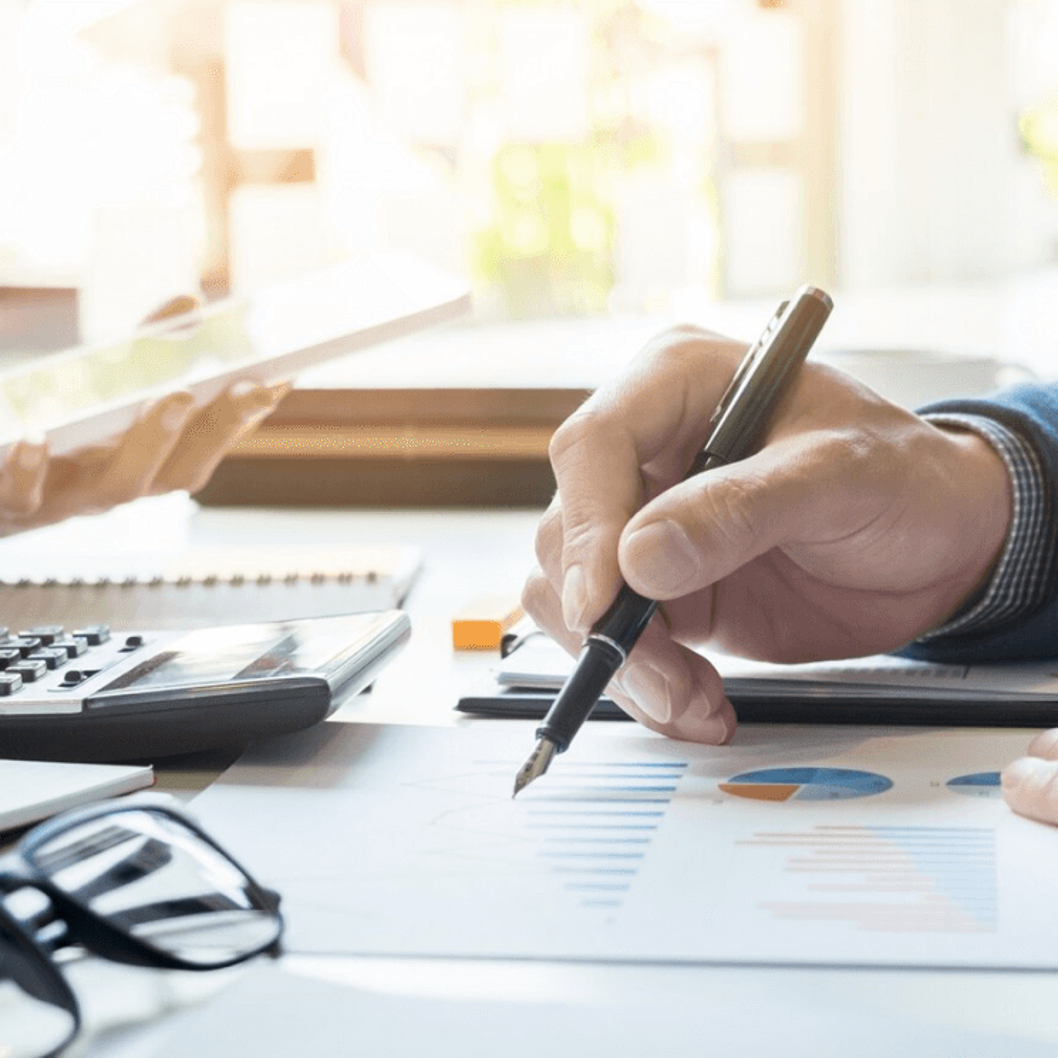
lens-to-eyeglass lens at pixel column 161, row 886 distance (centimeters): 51.4
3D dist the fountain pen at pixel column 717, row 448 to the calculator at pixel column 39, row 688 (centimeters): 17.5
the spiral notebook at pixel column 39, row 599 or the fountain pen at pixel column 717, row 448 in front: fountain pen
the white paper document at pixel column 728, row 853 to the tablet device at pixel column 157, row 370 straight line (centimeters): 39.9
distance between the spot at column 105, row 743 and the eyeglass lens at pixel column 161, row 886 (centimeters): 9.6
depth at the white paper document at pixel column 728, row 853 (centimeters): 54.8
